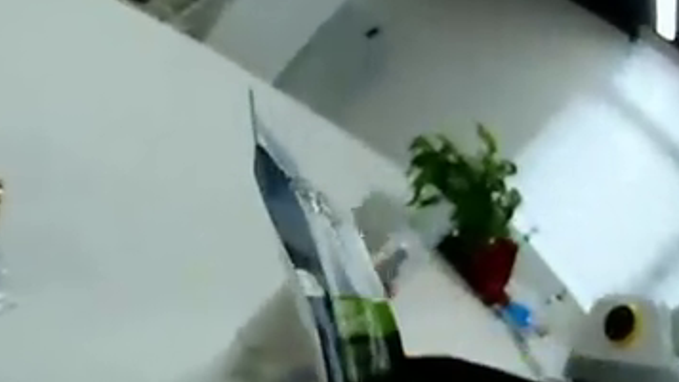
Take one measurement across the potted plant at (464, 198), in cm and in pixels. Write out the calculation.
Actual span ≈ 45.7 cm
Endpoints: (454, 143), (483, 299)
Span in the image = √((483 − 454)² + (299 − 143)²) = 159 px
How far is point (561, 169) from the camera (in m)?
2.287
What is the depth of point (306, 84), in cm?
370.8
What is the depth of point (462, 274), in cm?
116.3
